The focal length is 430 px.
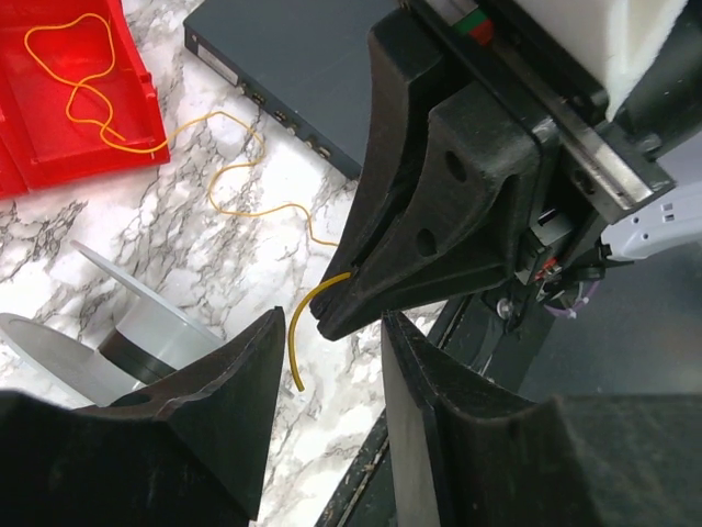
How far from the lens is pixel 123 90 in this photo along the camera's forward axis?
0.43m

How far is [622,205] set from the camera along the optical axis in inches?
3.24

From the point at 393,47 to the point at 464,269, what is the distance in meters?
0.08

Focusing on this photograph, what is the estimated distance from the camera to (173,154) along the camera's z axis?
0.45 m

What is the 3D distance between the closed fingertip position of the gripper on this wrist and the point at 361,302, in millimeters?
16

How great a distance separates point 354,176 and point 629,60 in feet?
1.43

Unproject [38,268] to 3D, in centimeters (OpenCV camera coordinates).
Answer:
(-28.8, 0.0, 38.8)

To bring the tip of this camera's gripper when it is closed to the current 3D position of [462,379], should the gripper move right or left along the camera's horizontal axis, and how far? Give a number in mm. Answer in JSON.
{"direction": "right", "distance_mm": 28}

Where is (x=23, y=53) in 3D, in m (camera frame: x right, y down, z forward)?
(-0.315, -0.205, 0.406)

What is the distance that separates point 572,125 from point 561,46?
1.6cm

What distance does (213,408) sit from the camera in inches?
2.83

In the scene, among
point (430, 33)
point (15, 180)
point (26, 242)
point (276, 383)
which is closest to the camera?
point (430, 33)

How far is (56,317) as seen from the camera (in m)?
0.39

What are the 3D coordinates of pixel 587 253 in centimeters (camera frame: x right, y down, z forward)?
(25.1, -1.7, 45.9)

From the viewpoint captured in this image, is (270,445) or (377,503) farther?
(377,503)

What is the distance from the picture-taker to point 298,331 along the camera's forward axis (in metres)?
0.47

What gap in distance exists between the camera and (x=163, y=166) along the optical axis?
1.452ft

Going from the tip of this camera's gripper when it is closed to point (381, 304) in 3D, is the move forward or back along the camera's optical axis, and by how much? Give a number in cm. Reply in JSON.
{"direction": "forward", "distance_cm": 2.2}

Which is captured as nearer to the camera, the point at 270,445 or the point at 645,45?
the point at 645,45

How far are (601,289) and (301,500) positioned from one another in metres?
0.52

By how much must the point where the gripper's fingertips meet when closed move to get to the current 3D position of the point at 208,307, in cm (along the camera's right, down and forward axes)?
(-14.2, 2.1, 28.9)

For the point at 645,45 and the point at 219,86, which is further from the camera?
the point at 219,86

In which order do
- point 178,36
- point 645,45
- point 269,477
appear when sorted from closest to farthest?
point 645,45 < point 269,477 < point 178,36

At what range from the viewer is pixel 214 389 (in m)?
0.08

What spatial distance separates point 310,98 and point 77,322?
32.4 centimetres

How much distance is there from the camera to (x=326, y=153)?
491mm

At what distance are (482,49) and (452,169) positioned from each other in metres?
0.03
